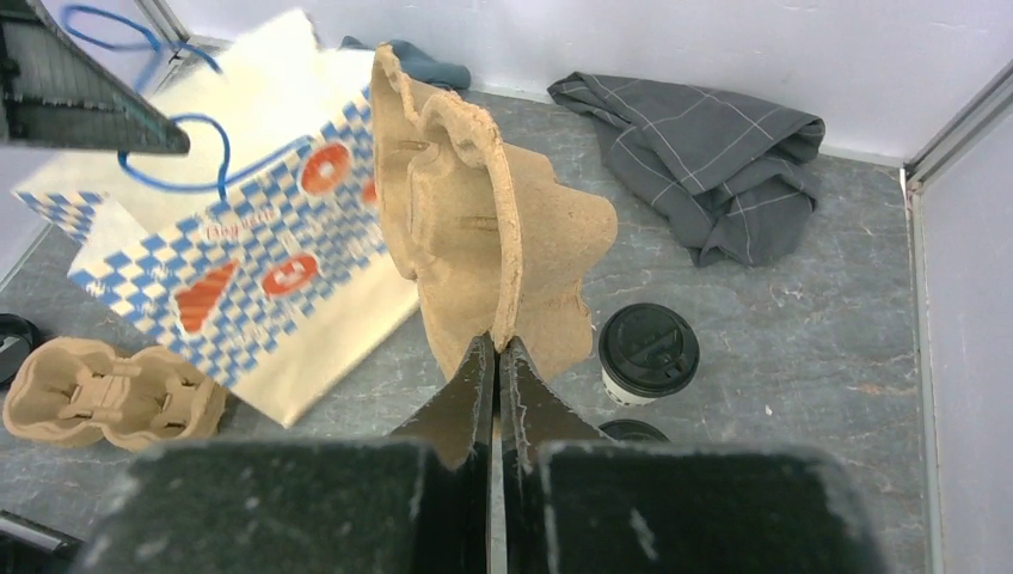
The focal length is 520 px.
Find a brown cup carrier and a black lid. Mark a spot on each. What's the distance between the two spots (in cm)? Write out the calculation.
Brown cup carrier: at (90, 394), depth ≈ 56.4 cm
Black lid: at (649, 347), depth ≈ 46.5 cm
Difference across the image ≈ 59.0 cm
Depth difference = 56.4 - 46.5 = 9.9 cm
Total distance = √(difference across the image² + depth difference²) = √(59.0² + 9.9²) = 59.8 cm
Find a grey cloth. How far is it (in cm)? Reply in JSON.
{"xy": [705, 148], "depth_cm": 62.2}
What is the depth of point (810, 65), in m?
0.630
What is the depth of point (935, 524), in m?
0.495
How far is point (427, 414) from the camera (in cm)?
8.8
